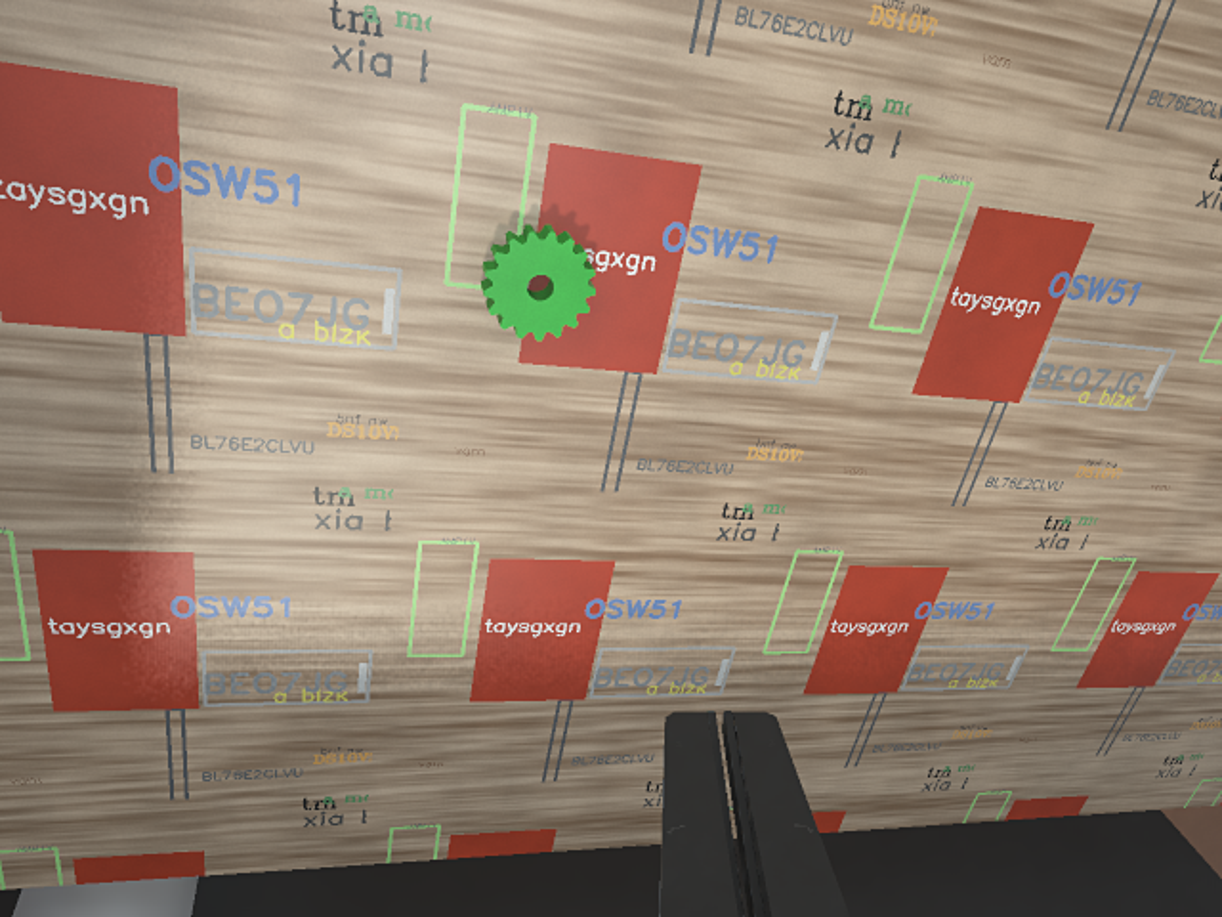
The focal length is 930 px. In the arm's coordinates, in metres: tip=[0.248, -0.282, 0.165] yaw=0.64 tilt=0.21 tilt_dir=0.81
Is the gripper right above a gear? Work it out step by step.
Gear: pixel (527, 264)
Spot straight below the gripper: (515, 251)
Error right in the picture ≈ 0.005 m
Error up in the picture ≈ -0.005 m
Picture right, in the arm's axes = (cos(yaw), sin(yaw)) = (cos(0.64), sin(0.64)) = (0.802, 0.597)
Picture up, in the arm's axes = (-sin(yaw), cos(yaw)) = (-0.597, 0.802)
Move = error right × picture right + error up × picture up = 0.005 × (0.802, 0.597) + (-0.005) × (-0.597, 0.802) = (0.007, -0.001) m
New position = tip + move = (0.248, -0.282) + (0.007, -0.001) = (0.255, -0.283) m
Distance to move = √(0.007² + (-0.001)²) = 0.007 m
Lined up (within 0.02 m)? 0.007 < 0.02, so yes
